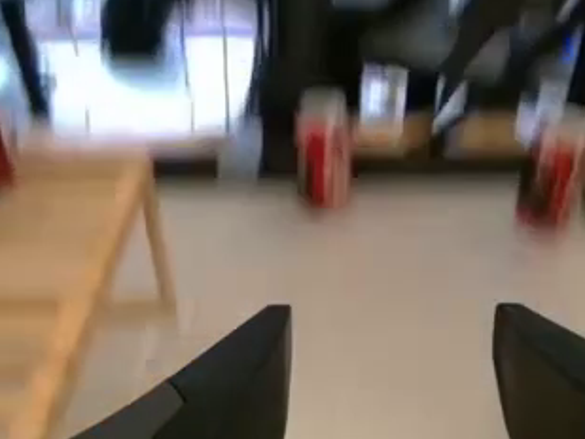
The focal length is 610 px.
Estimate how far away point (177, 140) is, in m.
0.814
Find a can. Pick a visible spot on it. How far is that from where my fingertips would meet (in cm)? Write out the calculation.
Where the fingertips would meet: pixel (389, 328), depth ≈ 11.0 cm
Can: pixel (324, 142), depth ≈ 65.5 cm
Ahead = object depth - fingertip depth = 65.5 - 11.0 = 54.5 cm
Right of the fingertips ≈ -1.9 cm
Down from the fingertips ≈ -10.3 cm
Distance = sqrt(ahead^2 + right^2 + down^2) = sqrt(54.5^2 + (-1.9)^2 + (-10.3)^2) = 55.5 cm
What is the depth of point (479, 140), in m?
0.838
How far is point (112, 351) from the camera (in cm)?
54.0
